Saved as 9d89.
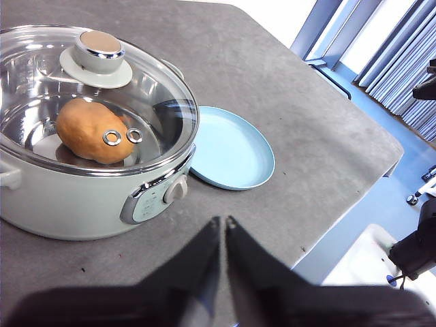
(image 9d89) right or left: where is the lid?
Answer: left
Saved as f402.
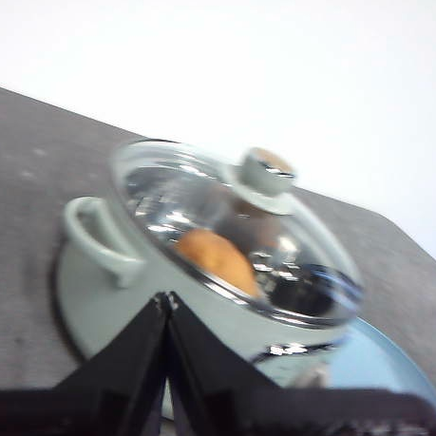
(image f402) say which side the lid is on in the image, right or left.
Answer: right
